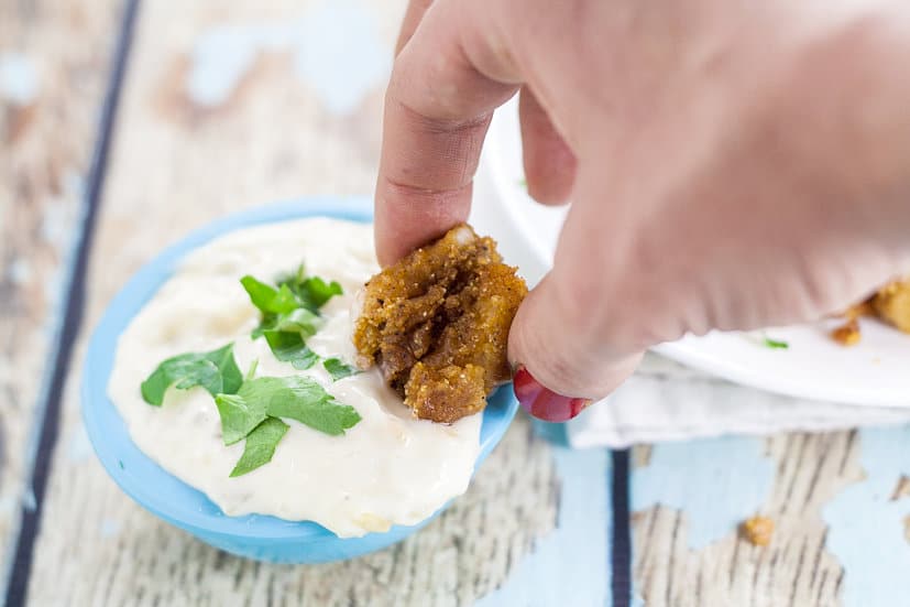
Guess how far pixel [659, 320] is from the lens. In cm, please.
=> 21
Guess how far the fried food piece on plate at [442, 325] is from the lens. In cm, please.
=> 26
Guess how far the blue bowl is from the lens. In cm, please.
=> 26
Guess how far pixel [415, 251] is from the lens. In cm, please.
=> 27
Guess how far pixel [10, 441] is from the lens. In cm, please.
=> 31
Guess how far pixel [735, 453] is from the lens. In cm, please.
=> 31
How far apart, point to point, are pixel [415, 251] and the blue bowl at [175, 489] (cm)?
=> 7
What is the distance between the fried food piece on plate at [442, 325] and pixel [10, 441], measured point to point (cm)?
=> 12
